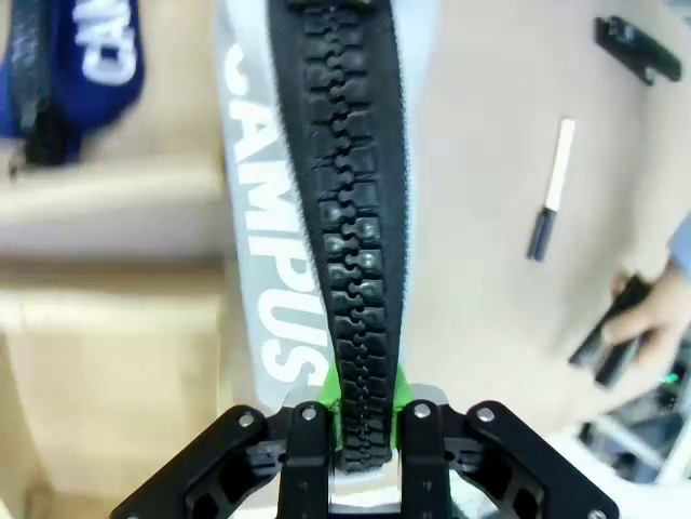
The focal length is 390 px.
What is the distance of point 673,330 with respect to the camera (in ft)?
0.872

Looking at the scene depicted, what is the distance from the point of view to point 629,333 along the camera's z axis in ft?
0.955

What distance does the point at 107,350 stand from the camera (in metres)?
0.245

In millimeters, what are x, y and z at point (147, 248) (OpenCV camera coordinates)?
(-131, -13, 237)

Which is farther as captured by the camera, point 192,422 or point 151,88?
point 192,422

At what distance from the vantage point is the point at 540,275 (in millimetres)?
343

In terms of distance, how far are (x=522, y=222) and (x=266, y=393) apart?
25.7 centimetres

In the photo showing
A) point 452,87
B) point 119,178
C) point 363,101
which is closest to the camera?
point 363,101

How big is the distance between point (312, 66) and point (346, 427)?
9.7 centimetres

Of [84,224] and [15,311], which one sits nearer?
[15,311]

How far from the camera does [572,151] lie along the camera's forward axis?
0.317 meters

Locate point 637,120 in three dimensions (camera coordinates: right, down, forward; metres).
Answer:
(0.330, -0.166, 0.335)

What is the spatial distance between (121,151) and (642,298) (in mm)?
444

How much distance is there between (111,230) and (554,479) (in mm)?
265

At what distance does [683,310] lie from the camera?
25.3 cm

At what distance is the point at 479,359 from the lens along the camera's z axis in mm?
348

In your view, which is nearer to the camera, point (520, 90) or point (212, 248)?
point (212, 248)

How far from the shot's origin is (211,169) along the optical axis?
0.156m

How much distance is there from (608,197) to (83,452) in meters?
0.562

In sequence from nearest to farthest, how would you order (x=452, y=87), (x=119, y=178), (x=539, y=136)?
(x=119, y=178), (x=452, y=87), (x=539, y=136)

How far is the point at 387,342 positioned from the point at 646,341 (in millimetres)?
340

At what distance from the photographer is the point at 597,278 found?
0.373 metres

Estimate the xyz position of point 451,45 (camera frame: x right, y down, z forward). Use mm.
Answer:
(80, -167, 258)
